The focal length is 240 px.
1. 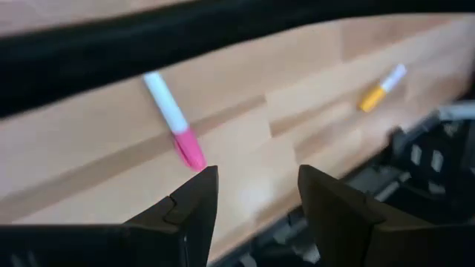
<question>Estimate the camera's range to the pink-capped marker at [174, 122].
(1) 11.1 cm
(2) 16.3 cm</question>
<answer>(2)</answer>
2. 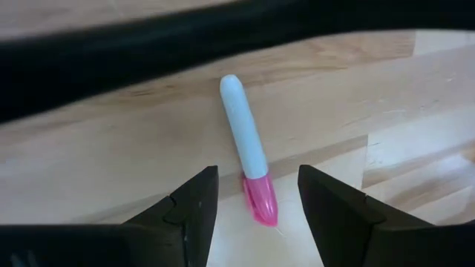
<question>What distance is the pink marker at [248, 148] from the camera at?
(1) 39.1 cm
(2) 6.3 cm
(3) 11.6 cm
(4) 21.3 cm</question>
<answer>(3)</answer>
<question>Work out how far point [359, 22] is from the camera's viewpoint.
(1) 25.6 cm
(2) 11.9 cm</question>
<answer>(2)</answer>
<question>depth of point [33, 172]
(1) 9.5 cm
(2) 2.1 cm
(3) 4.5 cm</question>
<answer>(1)</answer>
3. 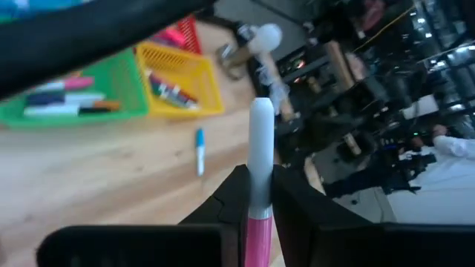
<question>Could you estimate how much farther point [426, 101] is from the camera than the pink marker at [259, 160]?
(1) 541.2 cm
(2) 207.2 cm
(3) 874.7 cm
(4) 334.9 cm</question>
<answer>(2)</answer>
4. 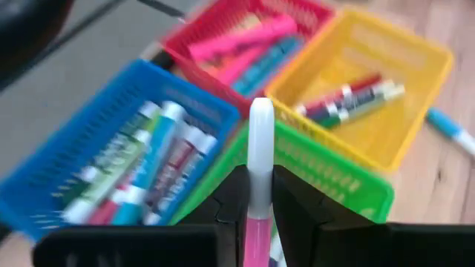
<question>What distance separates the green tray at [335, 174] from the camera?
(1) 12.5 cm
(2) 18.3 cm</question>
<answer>(2)</answer>
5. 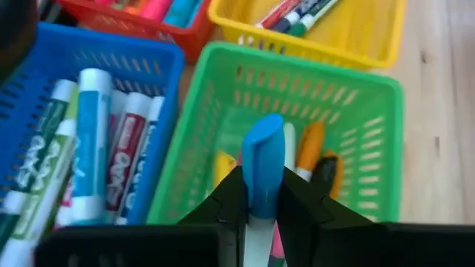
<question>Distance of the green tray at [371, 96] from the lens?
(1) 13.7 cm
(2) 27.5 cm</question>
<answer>(1)</answer>
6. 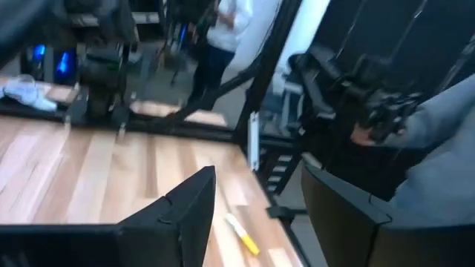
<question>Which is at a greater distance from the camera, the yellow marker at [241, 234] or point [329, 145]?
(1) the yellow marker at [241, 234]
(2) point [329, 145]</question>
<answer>(2)</answer>
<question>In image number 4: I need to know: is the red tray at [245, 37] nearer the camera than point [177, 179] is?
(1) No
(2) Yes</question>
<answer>(1)</answer>
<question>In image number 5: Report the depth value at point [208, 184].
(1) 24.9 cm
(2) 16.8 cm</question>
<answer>(2)</answer>
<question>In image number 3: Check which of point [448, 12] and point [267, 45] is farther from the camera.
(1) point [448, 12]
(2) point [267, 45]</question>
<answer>(1)</answer>
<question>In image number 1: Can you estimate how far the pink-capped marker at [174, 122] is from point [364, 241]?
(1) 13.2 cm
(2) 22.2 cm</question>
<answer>(1)</answer>
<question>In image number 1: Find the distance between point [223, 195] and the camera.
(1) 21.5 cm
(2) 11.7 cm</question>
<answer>(1)</answer>
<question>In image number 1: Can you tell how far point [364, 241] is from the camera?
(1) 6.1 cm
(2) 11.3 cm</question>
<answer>(1)</answer>
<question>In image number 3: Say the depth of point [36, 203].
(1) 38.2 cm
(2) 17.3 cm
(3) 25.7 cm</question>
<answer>(3)</answer>
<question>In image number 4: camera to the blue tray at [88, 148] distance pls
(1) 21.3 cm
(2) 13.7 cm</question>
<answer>(1)</answer>
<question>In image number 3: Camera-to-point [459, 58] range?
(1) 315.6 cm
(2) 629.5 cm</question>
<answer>(1)</answer>
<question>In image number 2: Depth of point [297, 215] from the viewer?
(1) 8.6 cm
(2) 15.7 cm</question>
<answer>(2)</answer>
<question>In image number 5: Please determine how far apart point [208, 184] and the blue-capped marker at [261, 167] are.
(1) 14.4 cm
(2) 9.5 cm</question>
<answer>(2)</answer>
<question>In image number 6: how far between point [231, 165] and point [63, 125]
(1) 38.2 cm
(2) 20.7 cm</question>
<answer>(1)</answer>
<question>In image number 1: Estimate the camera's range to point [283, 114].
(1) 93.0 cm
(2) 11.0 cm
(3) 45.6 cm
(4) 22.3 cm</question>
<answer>(4)</answer>
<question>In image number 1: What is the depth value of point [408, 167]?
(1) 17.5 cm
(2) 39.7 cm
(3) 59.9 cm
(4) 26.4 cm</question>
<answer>(3)</answer>
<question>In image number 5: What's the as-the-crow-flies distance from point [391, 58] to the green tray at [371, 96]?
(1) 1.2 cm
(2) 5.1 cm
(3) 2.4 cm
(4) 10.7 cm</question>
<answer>(3)</answer>
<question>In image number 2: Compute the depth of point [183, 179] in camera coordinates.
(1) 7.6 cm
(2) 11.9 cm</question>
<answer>(2)</answer>
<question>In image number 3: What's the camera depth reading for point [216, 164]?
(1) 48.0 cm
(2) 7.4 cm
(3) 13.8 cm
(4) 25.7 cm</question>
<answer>(1)</answer>
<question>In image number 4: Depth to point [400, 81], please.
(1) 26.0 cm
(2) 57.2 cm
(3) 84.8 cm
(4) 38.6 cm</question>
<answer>(1)</answer>
